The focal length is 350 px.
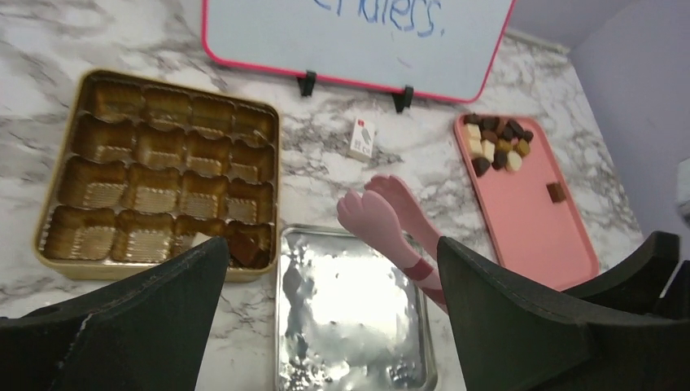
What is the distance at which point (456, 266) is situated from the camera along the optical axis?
0.125 m

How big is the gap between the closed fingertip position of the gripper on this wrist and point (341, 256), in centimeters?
26.6

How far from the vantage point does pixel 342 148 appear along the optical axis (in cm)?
46.8

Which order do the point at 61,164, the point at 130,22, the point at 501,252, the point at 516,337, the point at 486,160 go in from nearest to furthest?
1. the point at 516,337
2. the point at 61,164
3. the point at 130,22
4. the point at 501,252
5. the point at 486,160

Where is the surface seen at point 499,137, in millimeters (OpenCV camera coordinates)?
(258, -107, 600)

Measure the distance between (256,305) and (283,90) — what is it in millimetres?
272

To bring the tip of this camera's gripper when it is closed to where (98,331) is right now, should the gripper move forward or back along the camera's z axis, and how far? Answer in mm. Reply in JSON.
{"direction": "back", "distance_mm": 78}

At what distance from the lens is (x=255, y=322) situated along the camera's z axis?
13.73 inches

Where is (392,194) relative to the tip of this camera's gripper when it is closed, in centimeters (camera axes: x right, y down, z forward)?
(3.7, -2.2, 8.6)

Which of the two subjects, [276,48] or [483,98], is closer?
[276,48]

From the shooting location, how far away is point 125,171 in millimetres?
306

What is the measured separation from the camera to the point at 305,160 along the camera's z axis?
1.437 ft

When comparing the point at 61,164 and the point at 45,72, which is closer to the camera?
the point at 61,164

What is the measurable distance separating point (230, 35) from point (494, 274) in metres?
0.406

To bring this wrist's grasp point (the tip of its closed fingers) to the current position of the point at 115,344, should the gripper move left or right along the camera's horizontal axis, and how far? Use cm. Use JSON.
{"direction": "left", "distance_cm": 4.3}

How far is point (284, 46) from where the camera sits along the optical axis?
42.7cm

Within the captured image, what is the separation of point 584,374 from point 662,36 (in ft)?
3.162

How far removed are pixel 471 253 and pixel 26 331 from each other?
0.372 ft

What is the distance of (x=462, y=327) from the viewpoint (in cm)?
11.7

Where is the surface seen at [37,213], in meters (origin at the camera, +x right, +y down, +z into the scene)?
(-0.272, 0.012, 0.306)

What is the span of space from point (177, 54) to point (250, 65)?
0.085 metres

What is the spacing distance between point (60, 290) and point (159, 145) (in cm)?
15.0

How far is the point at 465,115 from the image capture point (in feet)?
1.894

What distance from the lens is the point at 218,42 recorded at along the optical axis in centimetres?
40.0

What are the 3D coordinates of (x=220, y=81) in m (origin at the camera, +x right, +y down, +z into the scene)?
(-0.156, -0.144, 0.426)

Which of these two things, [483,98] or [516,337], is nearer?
[516,337]

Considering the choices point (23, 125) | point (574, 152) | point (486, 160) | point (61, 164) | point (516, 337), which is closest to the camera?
point (516, 337)
